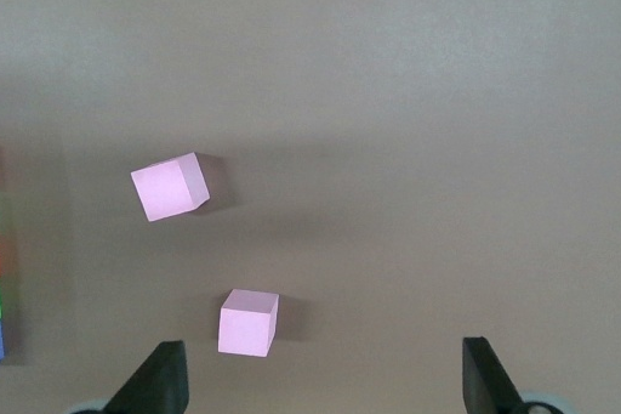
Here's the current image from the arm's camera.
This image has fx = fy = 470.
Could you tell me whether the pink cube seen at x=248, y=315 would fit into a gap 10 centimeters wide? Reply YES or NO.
YES
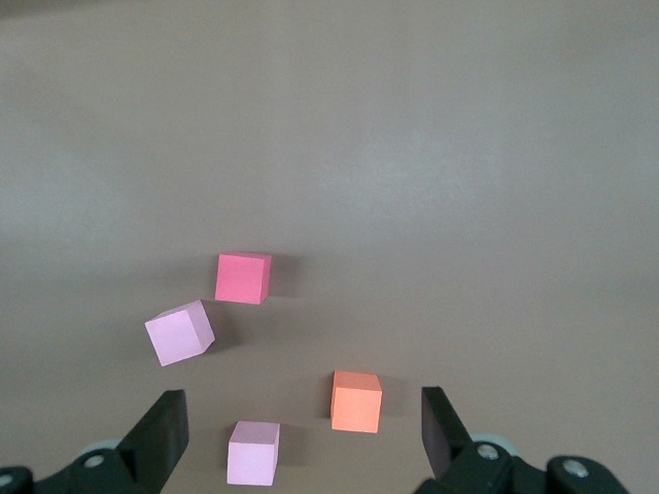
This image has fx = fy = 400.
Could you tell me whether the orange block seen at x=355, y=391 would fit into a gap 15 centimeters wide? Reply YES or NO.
YES
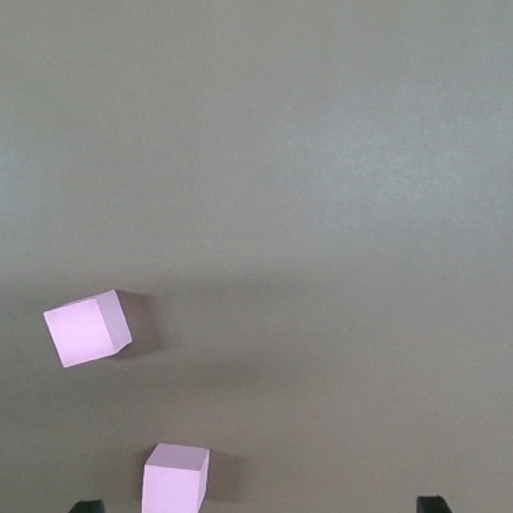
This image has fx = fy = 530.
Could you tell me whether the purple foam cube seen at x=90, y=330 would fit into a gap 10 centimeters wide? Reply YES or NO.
YES
